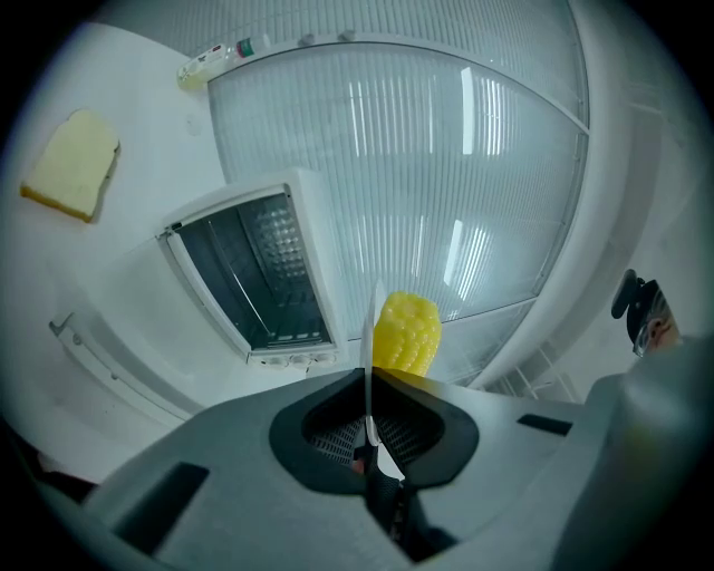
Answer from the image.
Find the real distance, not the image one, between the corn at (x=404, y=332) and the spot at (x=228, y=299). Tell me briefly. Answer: The distance is about 37.7 centimetres.
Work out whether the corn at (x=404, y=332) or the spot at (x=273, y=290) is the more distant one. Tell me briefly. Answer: The spot at (x=273, y=290) is further.
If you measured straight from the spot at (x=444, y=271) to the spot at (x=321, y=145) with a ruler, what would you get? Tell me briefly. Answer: They're about 59.9 centimetres apart.
